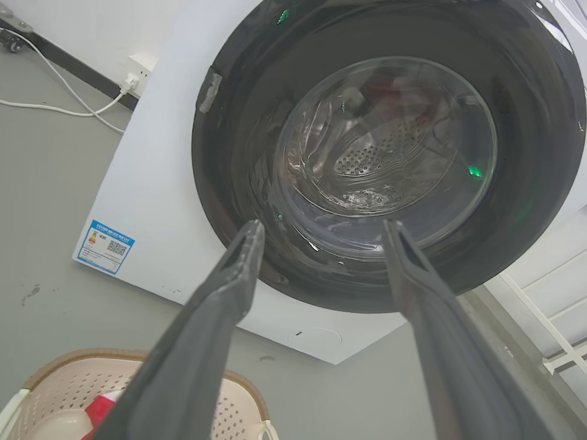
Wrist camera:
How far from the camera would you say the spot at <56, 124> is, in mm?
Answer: ~806 mm
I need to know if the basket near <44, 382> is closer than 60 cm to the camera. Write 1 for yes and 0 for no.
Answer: 1
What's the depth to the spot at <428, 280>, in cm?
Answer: ~7.2 cm
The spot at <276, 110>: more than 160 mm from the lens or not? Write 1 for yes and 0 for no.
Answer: 1
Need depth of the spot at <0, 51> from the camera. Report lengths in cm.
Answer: ~85.9 cm
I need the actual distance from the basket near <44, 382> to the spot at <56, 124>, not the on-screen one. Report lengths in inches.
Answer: ~27.9 in
